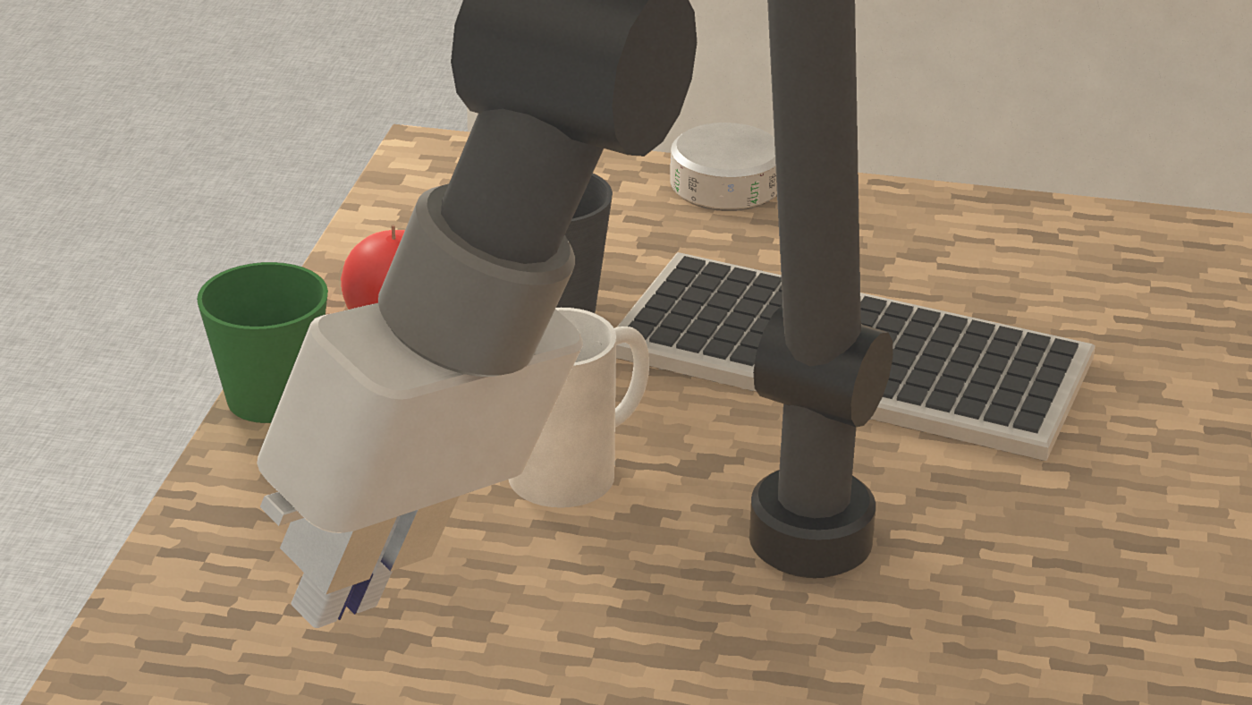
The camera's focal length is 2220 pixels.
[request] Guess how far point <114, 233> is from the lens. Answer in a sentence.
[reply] It's 10.3 ft away.
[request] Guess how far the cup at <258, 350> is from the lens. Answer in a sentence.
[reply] It's 4.5 ft away.
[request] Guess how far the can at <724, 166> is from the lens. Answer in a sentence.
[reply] It's 5.4 ft away.
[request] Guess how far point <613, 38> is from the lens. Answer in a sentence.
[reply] It's 2.3 ft away.
